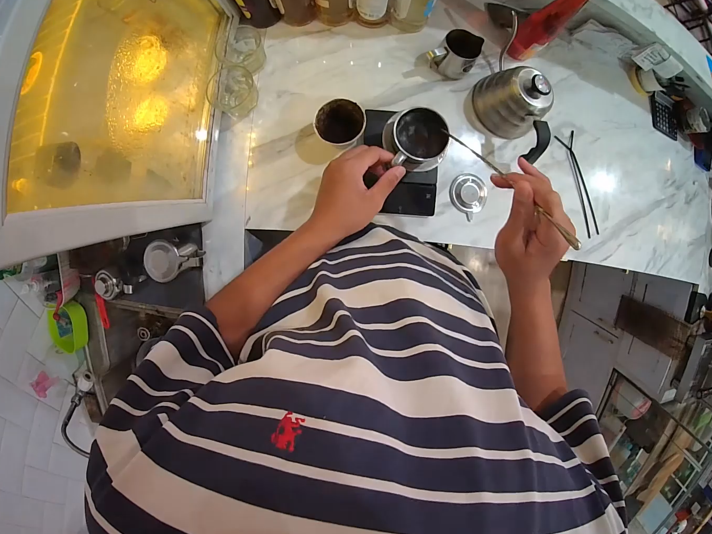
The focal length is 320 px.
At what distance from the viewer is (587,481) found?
167mm

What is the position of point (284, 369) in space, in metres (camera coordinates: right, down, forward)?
(-0.049, 0.070, 0.209)

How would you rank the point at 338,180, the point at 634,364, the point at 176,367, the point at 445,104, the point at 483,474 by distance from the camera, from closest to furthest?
1. the point at 483,474
2. the point at 176,367
3. the point at 338,180
4. the point at 445,104
5. the point at 634,364

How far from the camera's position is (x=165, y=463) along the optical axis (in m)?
0.14

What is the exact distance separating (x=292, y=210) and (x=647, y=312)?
128.3 cm

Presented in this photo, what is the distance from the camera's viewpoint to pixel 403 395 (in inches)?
7.82

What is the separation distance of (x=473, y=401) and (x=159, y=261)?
20.03 inches

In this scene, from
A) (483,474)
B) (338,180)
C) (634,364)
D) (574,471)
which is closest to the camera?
(483,474)

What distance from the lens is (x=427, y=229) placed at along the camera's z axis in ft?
1.88

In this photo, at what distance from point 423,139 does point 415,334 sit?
0.27 metres

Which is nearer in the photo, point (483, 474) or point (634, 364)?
point (483, 474)

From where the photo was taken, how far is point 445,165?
56.4 cm

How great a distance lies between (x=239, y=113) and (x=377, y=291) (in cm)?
44.9

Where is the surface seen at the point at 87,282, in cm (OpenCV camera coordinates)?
(-65.3, 2.7, 58.3)

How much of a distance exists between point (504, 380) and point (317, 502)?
176 mm

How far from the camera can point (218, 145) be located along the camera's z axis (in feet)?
1.75

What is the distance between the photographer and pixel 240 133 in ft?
1.76

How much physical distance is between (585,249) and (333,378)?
65.9cm

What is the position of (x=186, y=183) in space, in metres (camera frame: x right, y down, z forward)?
(-0.265, -0.134, 0.445)

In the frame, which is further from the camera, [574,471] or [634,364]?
[634,364]

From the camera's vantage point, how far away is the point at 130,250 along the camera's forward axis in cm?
55.7

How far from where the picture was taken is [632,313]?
3.009 feet
